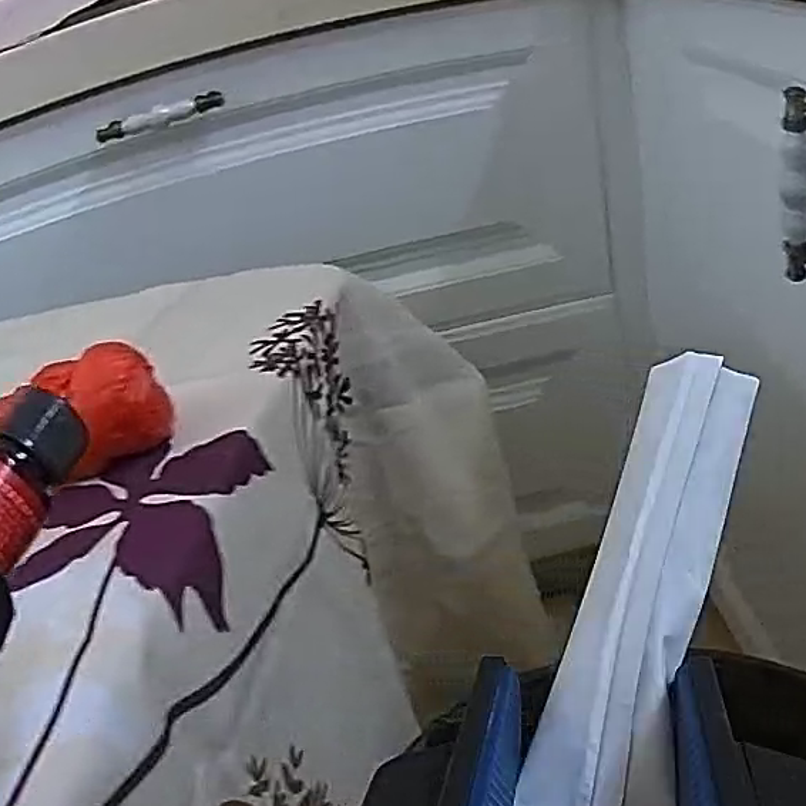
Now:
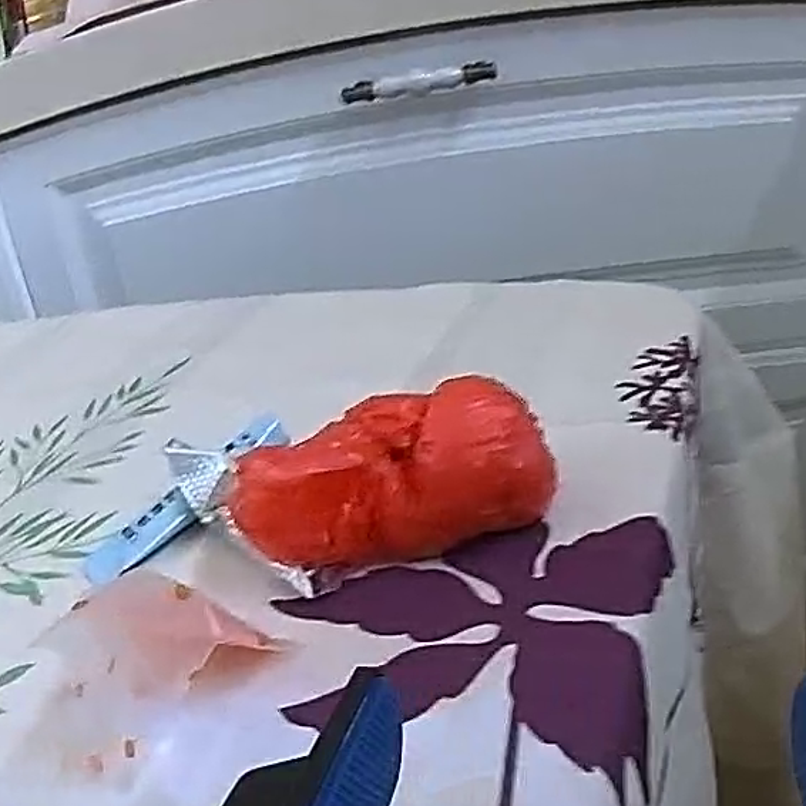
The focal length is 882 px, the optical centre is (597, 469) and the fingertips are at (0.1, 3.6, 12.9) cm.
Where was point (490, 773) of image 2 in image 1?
[91, 599]
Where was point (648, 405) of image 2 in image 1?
[269, 354]
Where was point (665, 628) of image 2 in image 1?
[261, 512]
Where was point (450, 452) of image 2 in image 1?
[87, 396]
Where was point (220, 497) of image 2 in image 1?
out of view
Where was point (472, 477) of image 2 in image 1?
[100, 412]
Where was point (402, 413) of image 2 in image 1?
[60, 375]
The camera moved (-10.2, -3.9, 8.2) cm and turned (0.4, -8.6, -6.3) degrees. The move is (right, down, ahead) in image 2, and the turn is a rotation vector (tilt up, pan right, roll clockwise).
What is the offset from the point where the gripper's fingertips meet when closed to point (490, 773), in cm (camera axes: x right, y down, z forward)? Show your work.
Match in image 1: (91, 599)
Lens distortion: too large to triangulate
Estimated depth ≈ 18.2 cm
Right of the camera ≈ -2.3 cm
Down from the camera ≈ 6.6 cm
Offset = (right, down, depth) − fingertips = (-2.3, 6.6, 18.2) − (0.1, 3.6, 12.9) = (-2.4, 3.0, 5.3) cm
Between the fingers? no
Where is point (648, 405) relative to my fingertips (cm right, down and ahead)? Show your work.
Match in image 1: (269, 354)
Lens distortion: too large to triangulate
Estimated depth ≈ 31.4 cm
Right of the camera = (x − centre x) × depth / focal length = (648 − 597) × 31.4 / 882 = 1.8 cm
Down from the camera = (y − centre y) × depth / focal length = (405 − 469) × 31.4 / 882 = -2.3 cm
Offset = (right, down, depth) − fingertips = (1.8, -2.3, 31.4) − (0.1, 3.6, 12.9) = (1.7, -5.9, 18.5) cm
Between the fingers? no
